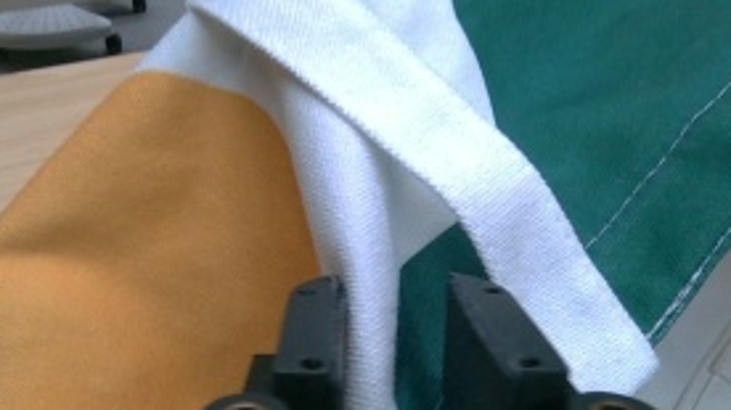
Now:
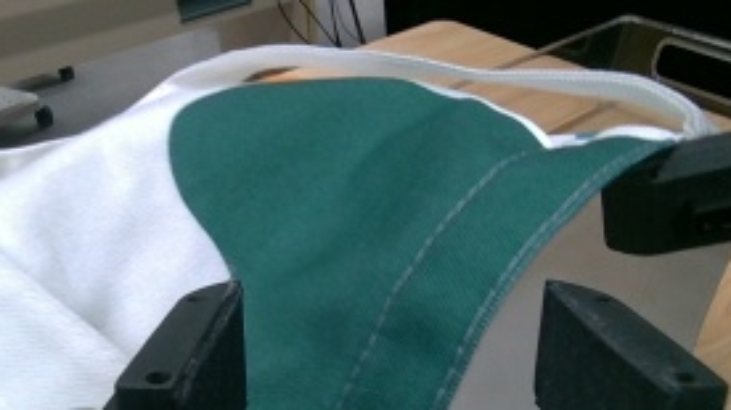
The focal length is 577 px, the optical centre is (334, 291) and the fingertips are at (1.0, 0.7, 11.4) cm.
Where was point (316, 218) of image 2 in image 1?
[566, 66]
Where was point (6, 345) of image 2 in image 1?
[360, 71]
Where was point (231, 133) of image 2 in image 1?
out of view
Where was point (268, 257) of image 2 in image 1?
[521, 91]
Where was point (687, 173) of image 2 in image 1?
out of view
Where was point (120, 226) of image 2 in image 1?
[408, 19]
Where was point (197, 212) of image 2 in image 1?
[466, 30]
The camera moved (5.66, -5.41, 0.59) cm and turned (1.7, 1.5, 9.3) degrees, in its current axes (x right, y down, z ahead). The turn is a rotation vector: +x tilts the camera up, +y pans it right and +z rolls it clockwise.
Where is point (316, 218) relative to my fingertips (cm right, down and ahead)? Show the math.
Match in image 1: (566, 66)
Lens distortion: small
Corrected for the turn = (566, 66) rotated by (-1.7, -1.5, -9.3) degrees = (509, 55)
Disparity in x = 509 − 316 = 193 px
Pixels from centre = 509 − 334 = 175 px
Depth = (focal length × move right − pixels from centre × move ahead) / disparity = (577 × 5.66 − 175 × 0.59) / 193 = (3265.82 − 103.25) / 193 = 3162.57 / 193 = 16.4 cm
Right of the camera = (x − centre x) × depth / focal length = (316 − 334) × 16.4 / 577 = -0.5 cm
Down from the camera = (y − centre y) × depth / focal length = (218 − 291) × 16.4 / 577 = -2.1 cm
From the fingertips = (right, down, depth) − fingertips = (-0.5, -2.1, 16.4) − (1.0, 0.7, 11.4) = (-1.5, -2.8, 5.0) cm
Between the fingers? no
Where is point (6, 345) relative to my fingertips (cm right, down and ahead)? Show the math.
Match in image 1: (360, 71)
Lens distortion: small
Corrected for the turn = (360, 71) rotated by (-1.7, -1.5, -9.3) degrees = (311, 90)
Disparity in x = 311 − 6 = 305 px
Pixels from centre = 311 − 334 = -23 px
Depth = (focal length × move right − pixels from centre × move ahead) / disparity = (577 × 5.66 − (-23) × 0.59) / 305 = (3265.82 − (-13.57)) / 305 = 3279.39 / 305 = 10.8 cm
Right of the camera = (x − centre x) × depth / focal length = (6 − 334) × 10.8 / 577 = -6.1 cm
Down from the camera = (y − centre y) × depth / focal length = (345 − 291) × 10.8 / 577 = 1.0 cm
From the fingertips = (right, down, depth) − fingertips = (-6.1, 1.0, 10.8) − (1.0, 0.7, 11.4) = (-7.1, 0.3, -0.6) cm
Between the fingers? no
